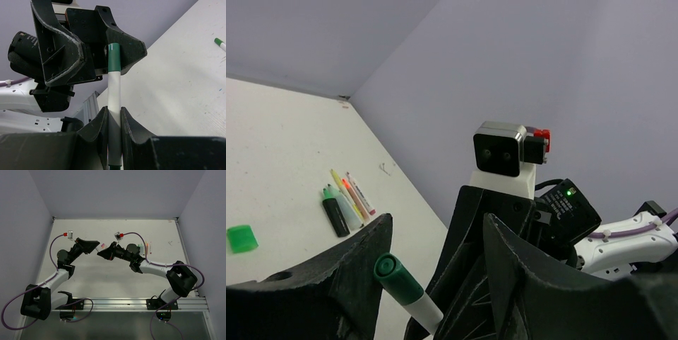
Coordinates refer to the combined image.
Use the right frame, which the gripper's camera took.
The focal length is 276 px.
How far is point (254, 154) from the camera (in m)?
0.447
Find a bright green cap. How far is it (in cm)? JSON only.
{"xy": [241, 238], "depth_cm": 33.5}
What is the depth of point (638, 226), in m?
0.406
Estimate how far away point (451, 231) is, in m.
0.212
